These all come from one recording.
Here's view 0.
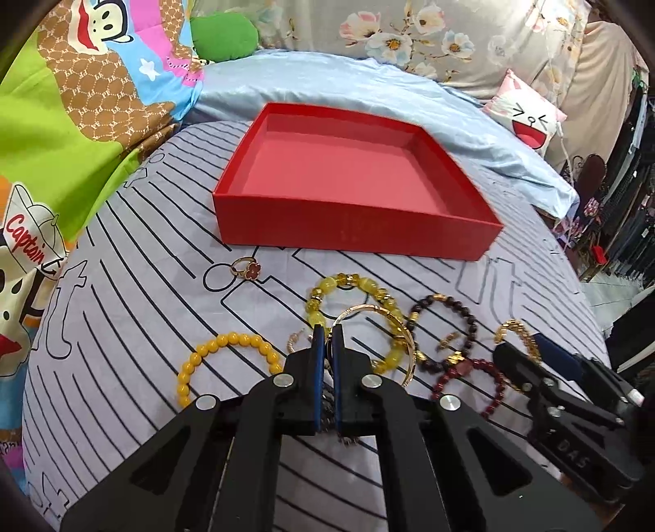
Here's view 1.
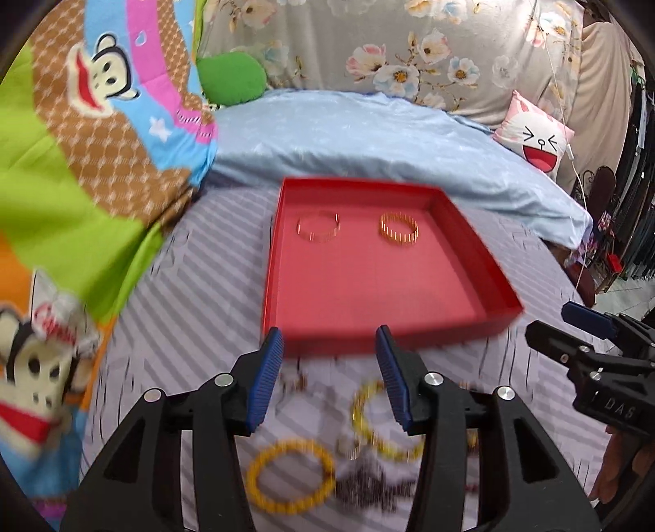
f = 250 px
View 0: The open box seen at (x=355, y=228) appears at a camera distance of 17.9 centimeters.
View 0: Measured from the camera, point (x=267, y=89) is 38.9 centimeters away.
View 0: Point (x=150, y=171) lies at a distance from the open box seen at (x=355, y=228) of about 26.4 centimeters.
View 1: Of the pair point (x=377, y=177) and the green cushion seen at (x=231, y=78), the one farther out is the green cushion seen at (x=231, y=78).
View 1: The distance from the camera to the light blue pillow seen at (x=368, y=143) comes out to 50.3 centimeters.
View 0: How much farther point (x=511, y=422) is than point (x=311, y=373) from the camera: 4.9 centimeters.
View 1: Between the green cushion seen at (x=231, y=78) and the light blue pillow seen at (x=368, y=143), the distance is 70.3 centimeters.
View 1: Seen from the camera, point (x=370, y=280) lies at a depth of 27.1 centimeters.
